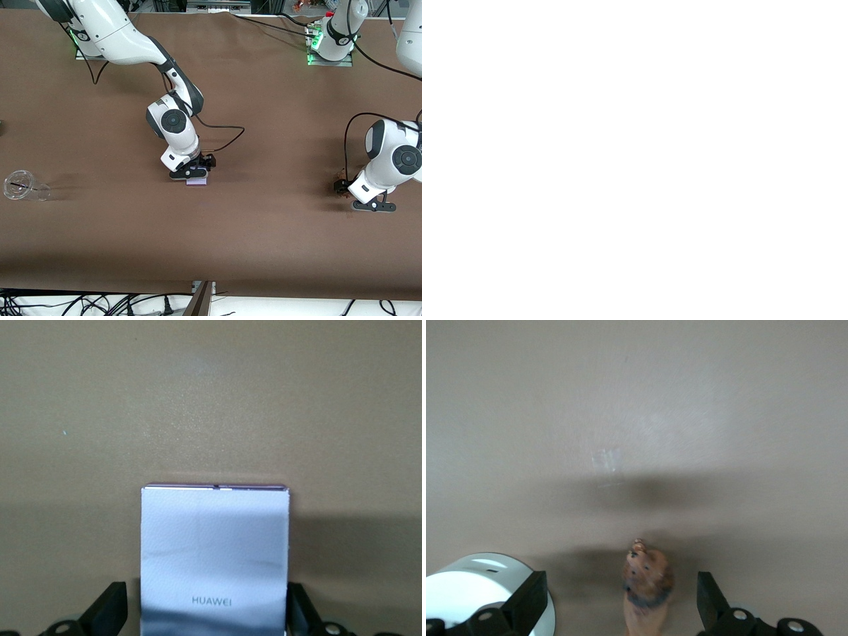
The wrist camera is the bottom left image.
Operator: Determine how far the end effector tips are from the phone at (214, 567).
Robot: About 3.8 cm straight-line.
